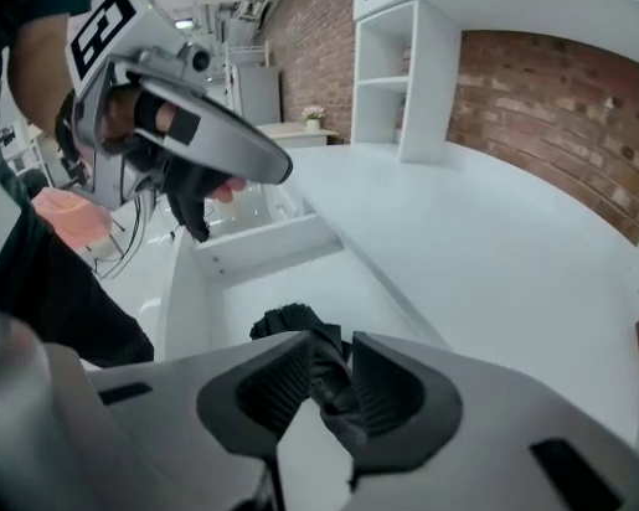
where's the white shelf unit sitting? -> It's on the white tabletop, next to the brick wall.
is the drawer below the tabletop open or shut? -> The drawer is open.
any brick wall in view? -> Yes, there's a brick wall behind the white shelf unit.
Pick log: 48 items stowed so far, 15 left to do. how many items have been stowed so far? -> 48 items have been stowed so far.
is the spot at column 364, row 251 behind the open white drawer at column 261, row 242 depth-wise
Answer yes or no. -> no
